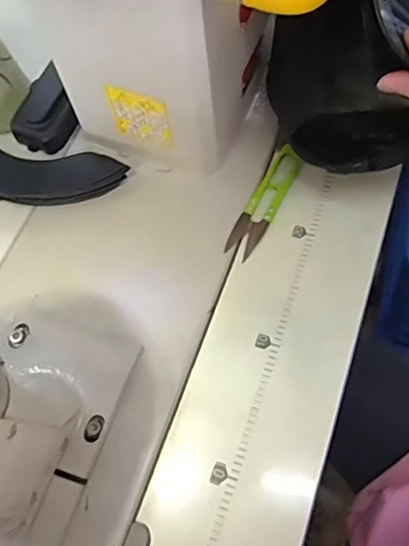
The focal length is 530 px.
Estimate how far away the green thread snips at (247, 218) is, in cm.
46.3
